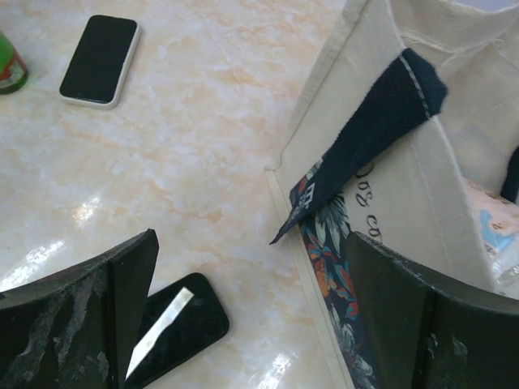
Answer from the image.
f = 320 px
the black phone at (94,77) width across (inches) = 3.0
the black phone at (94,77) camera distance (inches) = 16.4
